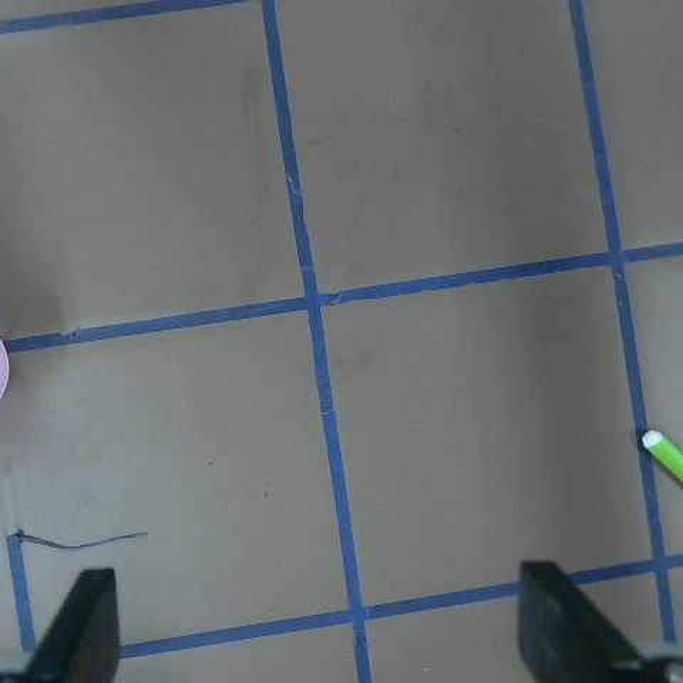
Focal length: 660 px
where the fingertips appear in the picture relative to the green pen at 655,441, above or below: below
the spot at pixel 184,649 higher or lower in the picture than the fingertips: lower
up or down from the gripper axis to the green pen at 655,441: down
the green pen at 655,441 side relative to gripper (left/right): right
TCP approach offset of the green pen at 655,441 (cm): 33.6
